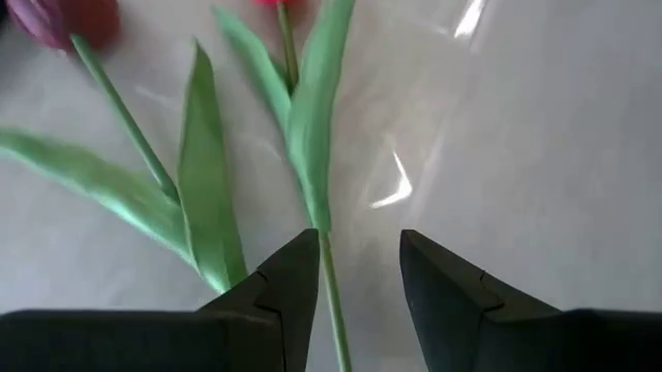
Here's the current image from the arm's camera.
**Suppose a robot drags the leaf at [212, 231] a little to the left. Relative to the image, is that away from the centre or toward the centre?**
away from the centre

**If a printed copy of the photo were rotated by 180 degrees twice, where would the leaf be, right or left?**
left

